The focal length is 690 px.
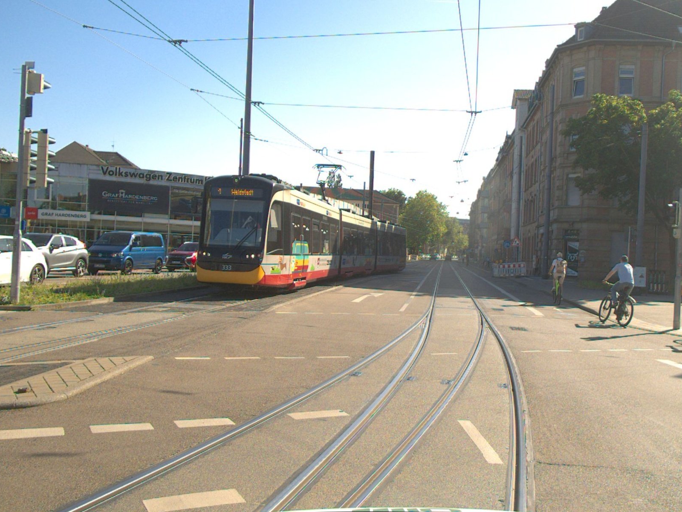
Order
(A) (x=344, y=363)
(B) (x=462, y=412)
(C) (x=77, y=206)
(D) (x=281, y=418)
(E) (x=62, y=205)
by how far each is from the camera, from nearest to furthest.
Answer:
(D) (x=281, y=418)
(B) (x=462, y=412)
(A) (x=344, y=363)
(E) (x=62, y=205)
(C) (x=77, y=206)

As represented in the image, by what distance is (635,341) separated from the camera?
1458 centimetres

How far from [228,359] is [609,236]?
4050 centimetres

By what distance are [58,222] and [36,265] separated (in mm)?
38575

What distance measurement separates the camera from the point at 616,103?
121 ft

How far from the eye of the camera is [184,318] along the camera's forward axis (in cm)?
1516

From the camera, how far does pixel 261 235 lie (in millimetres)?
20387

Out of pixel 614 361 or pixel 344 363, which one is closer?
pixel 344 363

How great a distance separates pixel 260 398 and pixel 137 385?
4.83ft

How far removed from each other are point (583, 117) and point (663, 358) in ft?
95.1

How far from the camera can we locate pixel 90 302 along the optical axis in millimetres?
16897

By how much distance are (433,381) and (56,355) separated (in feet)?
17.4

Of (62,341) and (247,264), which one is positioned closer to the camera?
(62,341)

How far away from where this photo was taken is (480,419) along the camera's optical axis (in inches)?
272

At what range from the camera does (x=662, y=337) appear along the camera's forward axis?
15.7 metres

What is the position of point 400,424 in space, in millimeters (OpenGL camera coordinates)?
(577, -1556, -6668)

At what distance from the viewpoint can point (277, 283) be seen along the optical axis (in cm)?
2068

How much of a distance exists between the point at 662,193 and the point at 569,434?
3448cm

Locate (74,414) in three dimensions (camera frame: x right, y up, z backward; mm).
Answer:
(-2471, -1406, -6518)

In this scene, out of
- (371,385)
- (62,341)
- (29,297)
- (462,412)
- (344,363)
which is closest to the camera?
(462,412)

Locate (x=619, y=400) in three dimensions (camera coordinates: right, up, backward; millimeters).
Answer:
(3276, -1618, -7958)

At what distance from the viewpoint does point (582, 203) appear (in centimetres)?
4578

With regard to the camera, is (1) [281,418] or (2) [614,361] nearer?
(1) [281,418]
